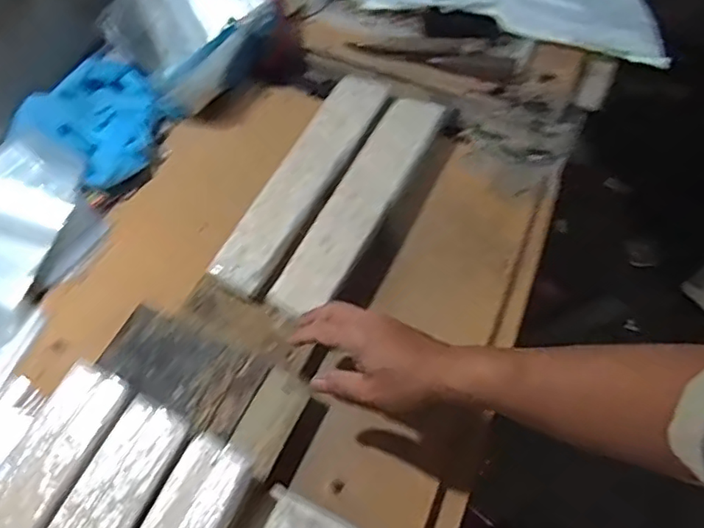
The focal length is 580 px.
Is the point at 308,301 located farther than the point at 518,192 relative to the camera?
No

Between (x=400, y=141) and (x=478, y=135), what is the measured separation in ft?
0.565

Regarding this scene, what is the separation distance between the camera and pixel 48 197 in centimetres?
68.4

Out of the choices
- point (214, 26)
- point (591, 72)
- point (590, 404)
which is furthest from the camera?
point (591, 72)

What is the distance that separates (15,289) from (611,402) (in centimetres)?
61.4

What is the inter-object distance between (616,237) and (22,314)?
5.716 ft

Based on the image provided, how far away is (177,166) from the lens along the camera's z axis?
756 millimetres

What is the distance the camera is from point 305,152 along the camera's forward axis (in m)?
0.766

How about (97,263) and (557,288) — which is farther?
(557,288)

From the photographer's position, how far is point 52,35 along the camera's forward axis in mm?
731

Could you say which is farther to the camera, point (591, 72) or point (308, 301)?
point (591, 72)

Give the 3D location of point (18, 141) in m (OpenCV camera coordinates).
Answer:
(-0.445, -0.165, 0.710)

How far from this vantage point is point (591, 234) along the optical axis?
6.410ft

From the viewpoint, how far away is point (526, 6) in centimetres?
98.5

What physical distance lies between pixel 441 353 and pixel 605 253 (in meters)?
1.415

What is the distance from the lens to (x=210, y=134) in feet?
2.586

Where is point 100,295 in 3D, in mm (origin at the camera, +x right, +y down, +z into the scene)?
(-315, 40, 683)

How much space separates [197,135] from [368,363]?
17.91 inches

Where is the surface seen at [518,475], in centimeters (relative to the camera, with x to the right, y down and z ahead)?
(17.4, 23.2, 68.0)

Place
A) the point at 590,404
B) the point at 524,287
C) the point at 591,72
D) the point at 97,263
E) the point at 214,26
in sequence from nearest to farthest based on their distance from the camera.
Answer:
the point at 590,404 < the point at 97,263 < the point at 524,287 < the point at 214,26 < the point at 591,72

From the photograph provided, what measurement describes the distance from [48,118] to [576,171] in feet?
5.381

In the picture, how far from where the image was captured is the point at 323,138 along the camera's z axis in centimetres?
77.4

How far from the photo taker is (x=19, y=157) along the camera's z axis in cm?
70.6
